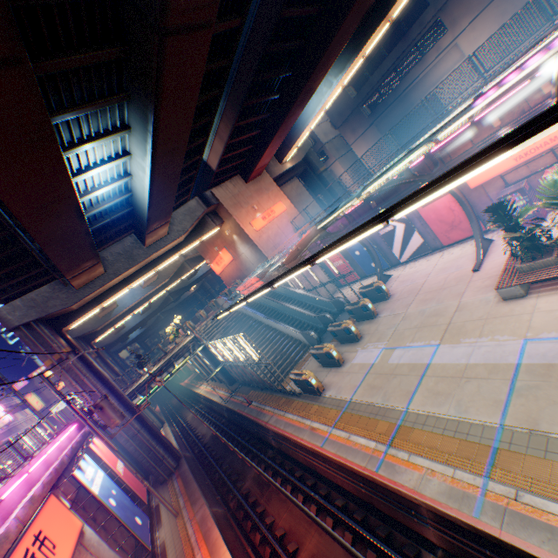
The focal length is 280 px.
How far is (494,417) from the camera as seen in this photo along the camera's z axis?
7.57m

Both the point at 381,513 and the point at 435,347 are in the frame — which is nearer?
the point at 381,513

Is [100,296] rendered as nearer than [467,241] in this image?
No

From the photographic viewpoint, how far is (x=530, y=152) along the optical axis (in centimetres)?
1295

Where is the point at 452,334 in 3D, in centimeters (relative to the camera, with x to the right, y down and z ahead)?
(708, 226, 1141)

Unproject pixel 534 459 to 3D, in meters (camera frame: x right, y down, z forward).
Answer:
(5.72, 4.04, 6.26)

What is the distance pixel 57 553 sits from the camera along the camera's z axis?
7.75 metres

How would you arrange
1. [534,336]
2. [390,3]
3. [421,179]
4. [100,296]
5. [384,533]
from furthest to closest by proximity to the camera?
1. [100,296]
2. [390,3]
3. [421,179]
4. [534,336]
5. [384,533]

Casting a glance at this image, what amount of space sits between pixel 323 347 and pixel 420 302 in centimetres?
584

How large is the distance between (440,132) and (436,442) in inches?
326

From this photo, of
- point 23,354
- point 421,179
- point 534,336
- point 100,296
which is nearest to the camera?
point 534,336

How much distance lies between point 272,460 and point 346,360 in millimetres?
6631

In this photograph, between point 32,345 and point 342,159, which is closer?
point 32,345

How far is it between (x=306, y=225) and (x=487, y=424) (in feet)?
68.6

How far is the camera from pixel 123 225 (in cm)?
1900

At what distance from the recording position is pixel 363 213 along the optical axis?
835 inches

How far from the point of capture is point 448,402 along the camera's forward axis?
8922 millimetres

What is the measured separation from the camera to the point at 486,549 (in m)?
6.07

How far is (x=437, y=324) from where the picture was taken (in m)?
12.6

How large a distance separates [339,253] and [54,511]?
22928mm

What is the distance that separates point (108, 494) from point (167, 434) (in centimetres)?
1790

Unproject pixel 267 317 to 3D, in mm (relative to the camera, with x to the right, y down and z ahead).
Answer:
(-989, 3259, 23438)

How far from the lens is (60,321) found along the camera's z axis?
63.8ft
